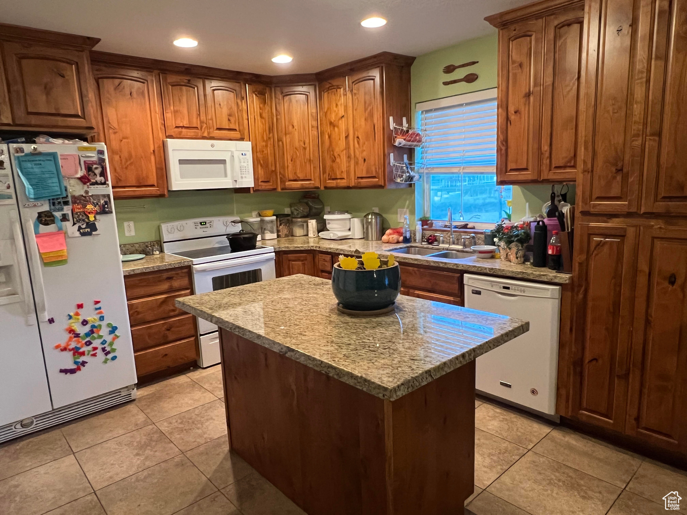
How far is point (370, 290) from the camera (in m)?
1.683
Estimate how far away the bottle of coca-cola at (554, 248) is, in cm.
248.8
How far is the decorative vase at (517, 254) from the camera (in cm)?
274.6
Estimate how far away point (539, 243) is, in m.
2.574
